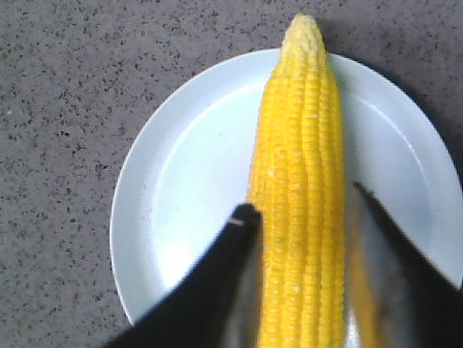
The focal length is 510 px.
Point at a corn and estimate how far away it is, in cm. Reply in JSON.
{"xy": [297, 170], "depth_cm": 23.2}
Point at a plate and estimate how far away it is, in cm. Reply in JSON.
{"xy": [182, 182], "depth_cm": 28.6}
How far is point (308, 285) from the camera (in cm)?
21.9
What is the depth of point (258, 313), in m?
0.108
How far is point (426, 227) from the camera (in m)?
0.256
